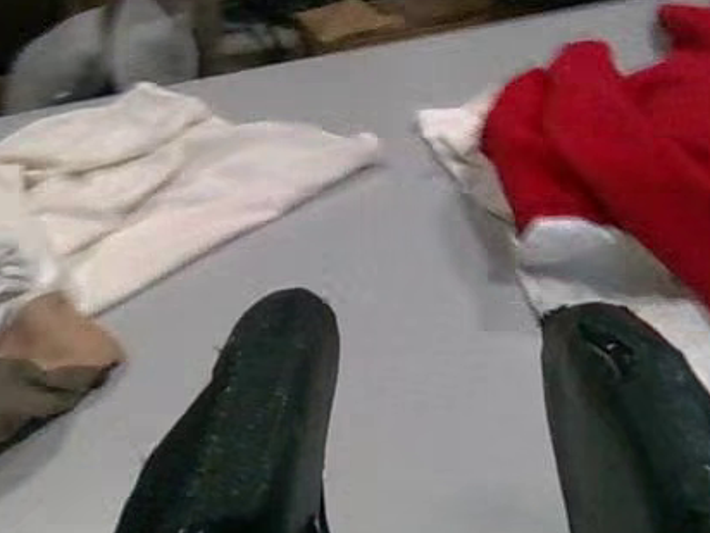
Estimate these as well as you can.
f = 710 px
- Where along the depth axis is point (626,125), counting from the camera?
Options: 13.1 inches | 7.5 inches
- 13.1 inches
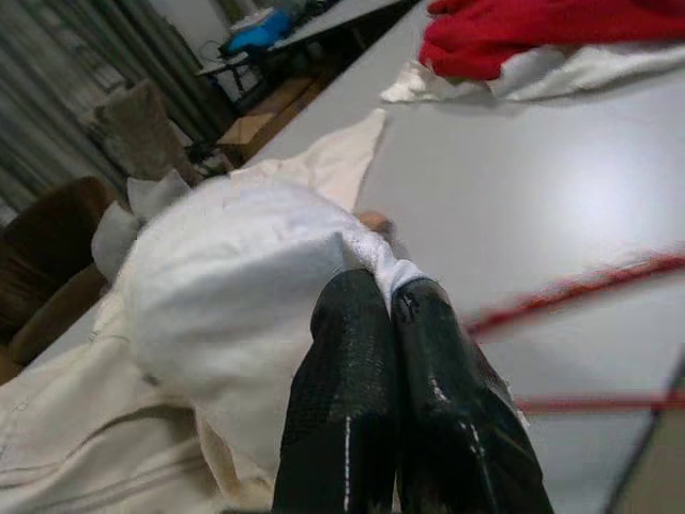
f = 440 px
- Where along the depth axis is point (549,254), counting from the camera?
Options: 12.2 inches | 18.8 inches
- 12.2 inches
